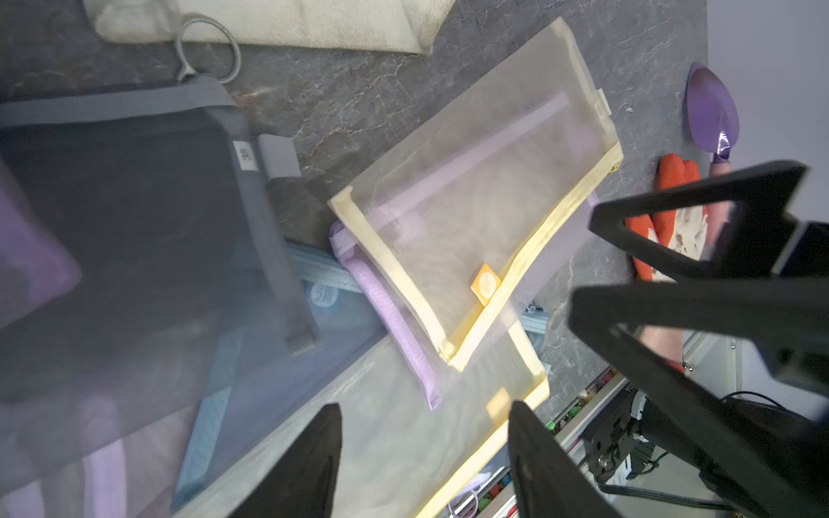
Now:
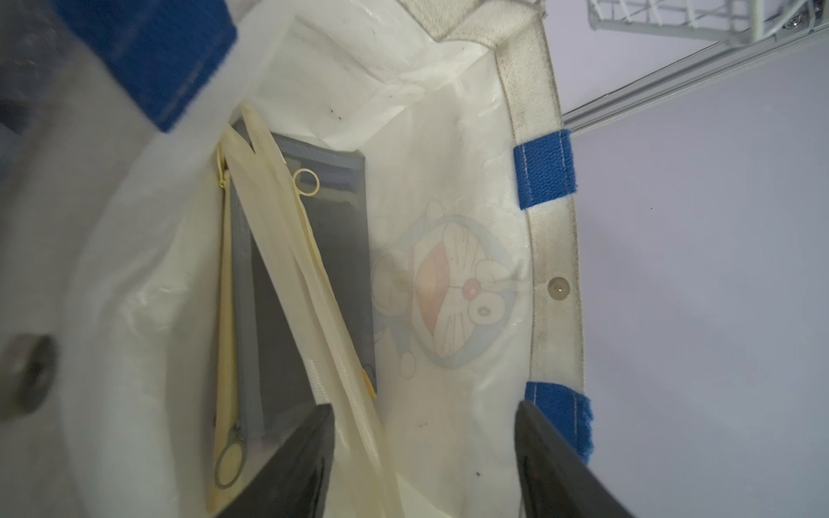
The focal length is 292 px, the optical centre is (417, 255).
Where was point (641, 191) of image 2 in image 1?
out of view
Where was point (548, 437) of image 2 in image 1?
on the gripper
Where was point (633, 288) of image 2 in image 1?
out of view
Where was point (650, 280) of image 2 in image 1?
out of view
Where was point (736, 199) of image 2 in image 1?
out of view
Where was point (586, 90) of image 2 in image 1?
out of view
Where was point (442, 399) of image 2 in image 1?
out of view
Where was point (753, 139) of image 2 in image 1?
out of view
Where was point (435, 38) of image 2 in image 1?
out of view
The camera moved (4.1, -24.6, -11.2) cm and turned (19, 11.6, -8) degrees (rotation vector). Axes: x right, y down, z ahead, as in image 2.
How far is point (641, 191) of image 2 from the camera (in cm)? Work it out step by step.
In image 1: out of view, so can't triangulate
Depth ≈ 49.4 cm
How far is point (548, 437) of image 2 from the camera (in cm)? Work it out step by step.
In image 1: it moves with the camera, so can't triangulate
Depth ≈ 7.7 cm
